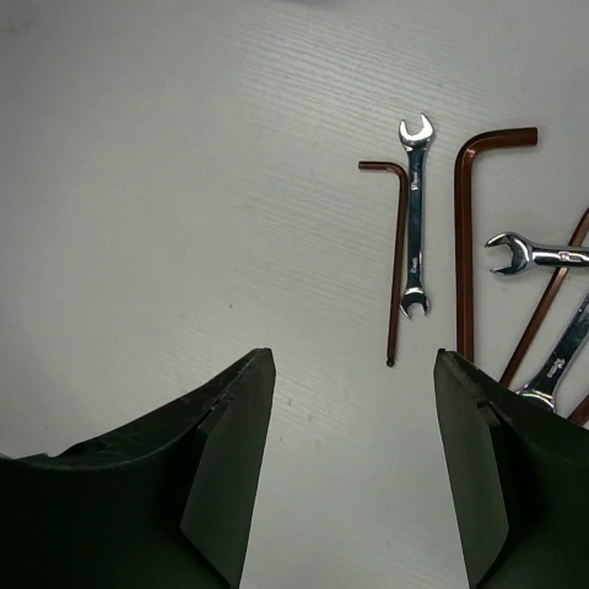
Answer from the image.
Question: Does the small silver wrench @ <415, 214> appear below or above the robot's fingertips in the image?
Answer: Above.

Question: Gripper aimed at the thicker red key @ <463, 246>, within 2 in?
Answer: No.

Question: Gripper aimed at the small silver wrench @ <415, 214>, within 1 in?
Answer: No.

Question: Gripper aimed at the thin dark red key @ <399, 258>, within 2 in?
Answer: No.

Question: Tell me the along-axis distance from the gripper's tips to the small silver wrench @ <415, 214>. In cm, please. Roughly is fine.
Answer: 14

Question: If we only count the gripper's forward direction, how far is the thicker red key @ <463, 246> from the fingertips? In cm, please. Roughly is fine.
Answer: 12

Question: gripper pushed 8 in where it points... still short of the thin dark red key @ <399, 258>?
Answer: No.

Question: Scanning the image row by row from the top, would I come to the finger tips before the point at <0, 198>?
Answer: No.

